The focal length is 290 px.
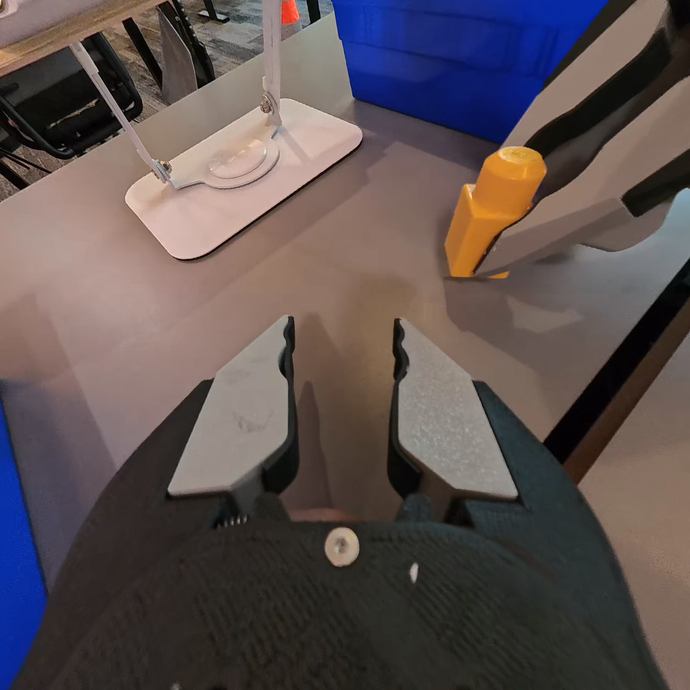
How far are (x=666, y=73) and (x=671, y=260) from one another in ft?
0.363

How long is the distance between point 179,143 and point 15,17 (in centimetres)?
25.5

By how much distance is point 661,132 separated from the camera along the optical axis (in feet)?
0.319

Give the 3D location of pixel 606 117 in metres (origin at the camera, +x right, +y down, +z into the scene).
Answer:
(0.119, -0.103, 0.132)

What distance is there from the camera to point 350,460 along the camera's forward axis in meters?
0.158

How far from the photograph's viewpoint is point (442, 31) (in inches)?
8.77

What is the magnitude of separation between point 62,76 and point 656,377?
1988 millimetres

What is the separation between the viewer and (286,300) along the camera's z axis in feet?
0.707

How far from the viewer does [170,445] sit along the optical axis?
0.234 feet

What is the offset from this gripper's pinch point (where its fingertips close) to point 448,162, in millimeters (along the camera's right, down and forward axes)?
(92, -148, 104)

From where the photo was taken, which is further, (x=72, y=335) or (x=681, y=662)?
(x=72, y=335)

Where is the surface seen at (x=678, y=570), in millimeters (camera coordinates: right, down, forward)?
(135, 92, 118)

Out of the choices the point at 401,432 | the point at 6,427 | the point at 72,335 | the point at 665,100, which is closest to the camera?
the point at 401,432

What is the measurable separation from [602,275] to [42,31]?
0.328m

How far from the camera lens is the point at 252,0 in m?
3.170

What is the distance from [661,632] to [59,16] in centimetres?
36.8

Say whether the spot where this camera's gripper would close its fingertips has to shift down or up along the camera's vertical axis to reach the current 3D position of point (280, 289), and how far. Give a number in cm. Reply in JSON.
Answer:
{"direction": "up", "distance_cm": 2.8}

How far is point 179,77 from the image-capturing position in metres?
1.654

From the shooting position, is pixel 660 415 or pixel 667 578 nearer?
pixel 667 578

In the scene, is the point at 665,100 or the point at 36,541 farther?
the point at 36,541

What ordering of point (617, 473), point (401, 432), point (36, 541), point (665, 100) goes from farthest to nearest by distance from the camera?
point (36, 541), point (617, 473), point (665, 100), point (401, 432)

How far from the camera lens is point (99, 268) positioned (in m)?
0.267

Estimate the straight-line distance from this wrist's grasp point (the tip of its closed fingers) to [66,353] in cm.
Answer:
22.9

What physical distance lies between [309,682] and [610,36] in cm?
21.7

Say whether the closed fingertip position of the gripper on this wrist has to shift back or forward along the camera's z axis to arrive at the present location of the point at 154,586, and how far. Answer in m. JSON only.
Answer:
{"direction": "back", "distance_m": 0.108}

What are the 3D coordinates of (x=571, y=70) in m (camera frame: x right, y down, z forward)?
(0.100, -0.121, 0.128)

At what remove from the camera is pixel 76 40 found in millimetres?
149
